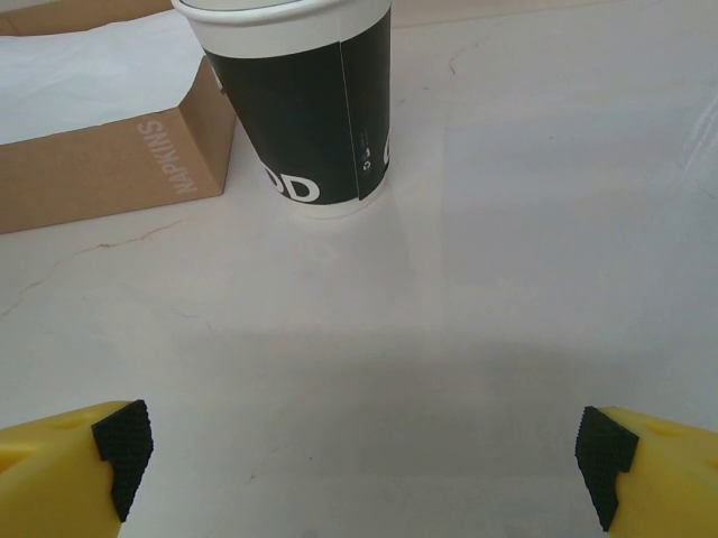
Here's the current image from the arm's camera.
Operator: Identify the one closer to the camera: the spot at pixel 379,71 or the spot at pixel 708,176.
Robot: The spot at pixel 379,71.
Operator: How much distance separates the camera from the spot at pixel 193,373? Report lengths in millimeters.
Robot: Close to 187 mm.
Operator: distance from camera to the spot at pixel 530,417? Report lengths in millimeters.
Robot: I'd estimate 156 mm.
Operator: Next, the distance between the spot at pixel 258,112 and the spot at pixel 193,373. Report lengths in millimeters.
Robot: 114 mm or so.
Operator: Find the real distance, not the image one, between the spot at pixel 187,131 and the spot at pixel 708,176. Report lengths in millimeters.
Robot: 262 mm
